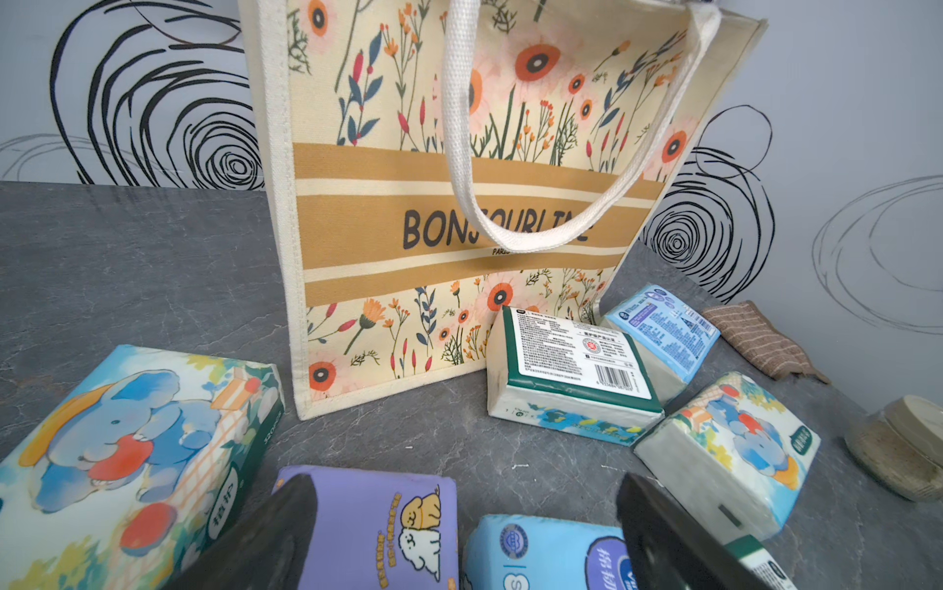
need to line up on the purple pack at pixel (384, 539), how much each way
Answer in centimeters.
Left: 4.1 centimetres; down: 8.2 centimetres
In camera terms, does the TCP go up or down to point at the handle?
Up
Is the canvas bag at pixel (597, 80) rightward of where the gripper currently is?
Yes
What's the sideways correction so the jaws line up with the light blue tissue pack at pixel (653, 316) (centimeters)?
Right: 21.0 centimetres
What is the remaining forward travel for the fingers to reach the light blue tissue pack at pixel (653, 316) (centimeters)?
~26.2 centimetres
For alignment with the canvas bag, how much vertical motion in the tool frame does the gripper need (centimeters)?
Up: 11.4 centimetres
how much further does the gripper need to advance to be level with the canvas bag
Answer in centimeters.
~23.3 centimetres
